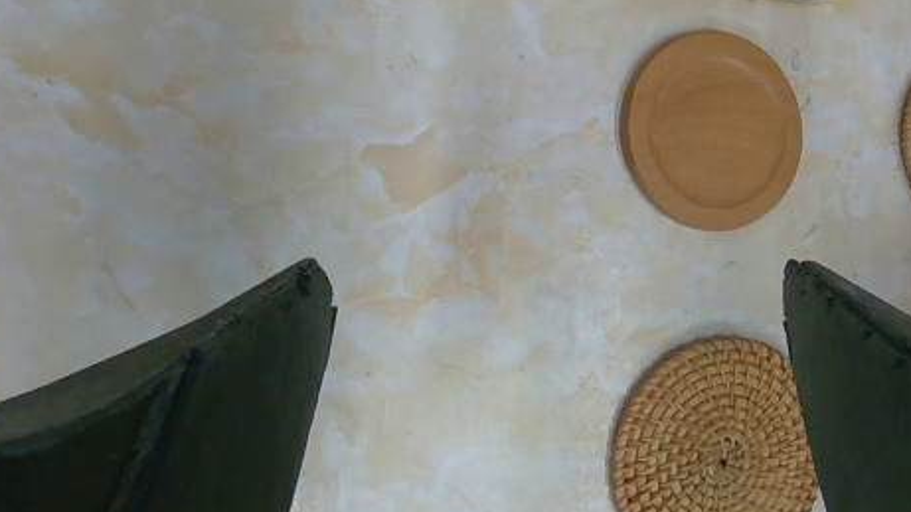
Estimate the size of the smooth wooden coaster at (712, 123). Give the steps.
Real span: about 8.9 cm
Edge pixels: (712, 32), (712, 230)
Span in pixels = 230 - 32 = 198 px
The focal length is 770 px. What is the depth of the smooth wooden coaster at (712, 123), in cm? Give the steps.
Depth = focal length * real span / span in pixels = 770 * 8.9 / 198 = 34.6 cm
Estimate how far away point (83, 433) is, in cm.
7.3
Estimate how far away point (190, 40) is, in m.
0.284
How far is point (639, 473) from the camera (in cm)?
33.1
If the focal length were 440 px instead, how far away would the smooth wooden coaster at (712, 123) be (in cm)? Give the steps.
Depth = focal length * real span / span in pixels = 440 * 8.9 / 198 = 19.8 cm
